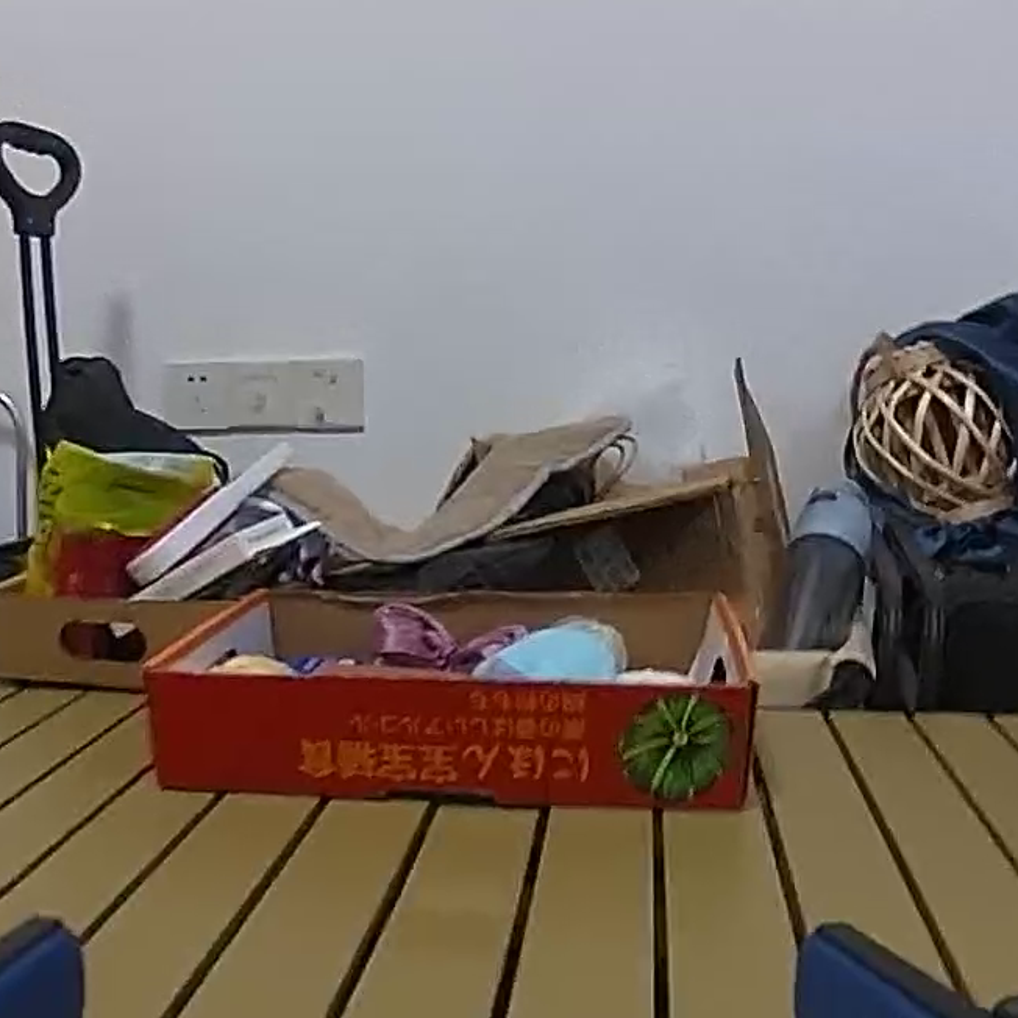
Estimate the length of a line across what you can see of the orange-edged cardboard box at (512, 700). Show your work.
Real size ≈ 31.3 cm
Edges: (149, 700), (756, 700)
Size in the image = 756 − 149 = 607 px
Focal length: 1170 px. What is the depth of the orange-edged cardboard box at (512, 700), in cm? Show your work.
Depth = focal length × real size ÷ size in the image = 1170 × 31.3 ÷ 607 = 60.3 cm
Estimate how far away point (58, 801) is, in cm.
60.3
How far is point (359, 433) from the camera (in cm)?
135.0
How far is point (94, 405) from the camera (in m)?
1.18
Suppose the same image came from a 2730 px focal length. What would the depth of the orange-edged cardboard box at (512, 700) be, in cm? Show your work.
Depth = focal length × real size ÷ size in the image = 2730 × 31.3 ÷ 607 = 140.8 cm
